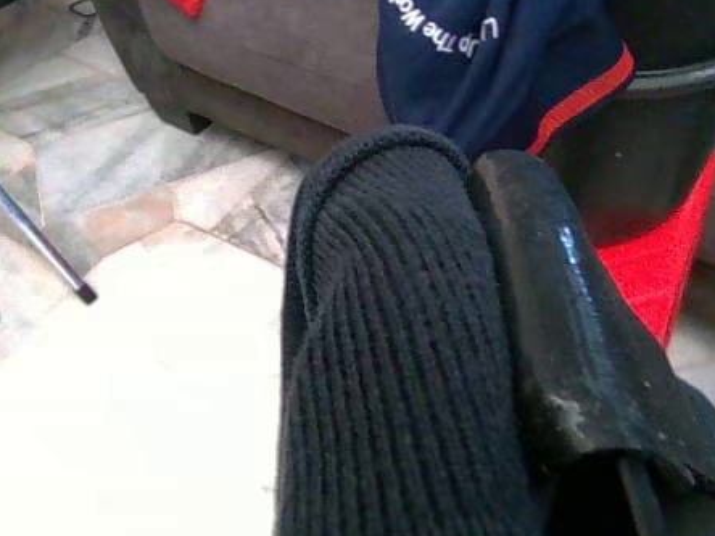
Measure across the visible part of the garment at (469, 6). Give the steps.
True size ≈ 12.7 cm
Opposite edges: (378, 0), (606, 16)
Apparent size = sqrt((606 - 378)^2 + (16 - 0)^2) = 229 px
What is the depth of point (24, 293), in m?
1.129
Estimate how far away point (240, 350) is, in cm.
101.9
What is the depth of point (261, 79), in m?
1.038
